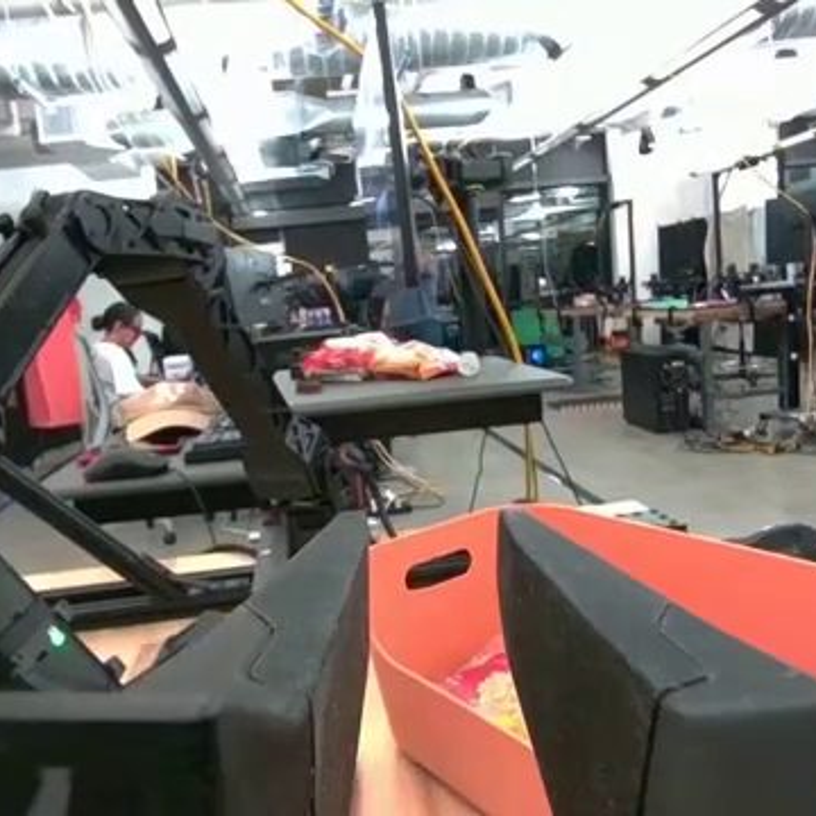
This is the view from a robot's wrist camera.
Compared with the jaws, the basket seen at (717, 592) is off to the right.
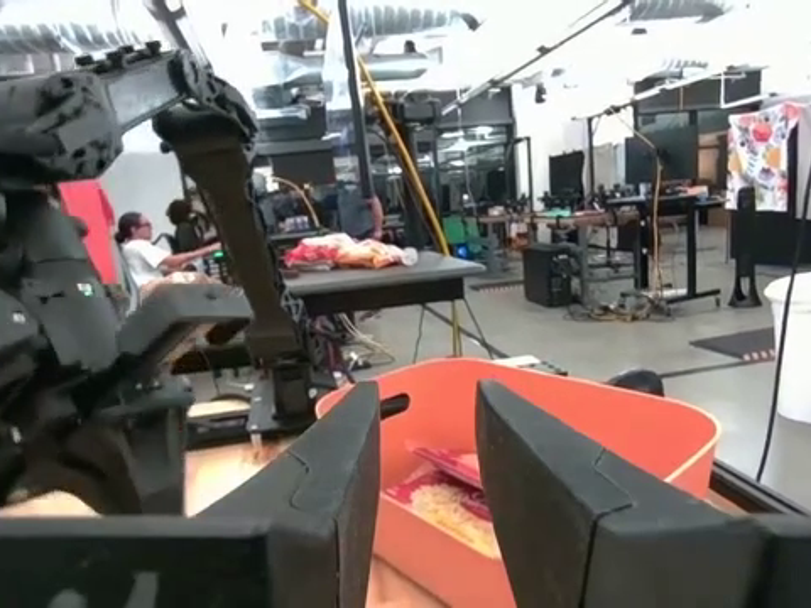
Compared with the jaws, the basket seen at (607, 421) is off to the right.
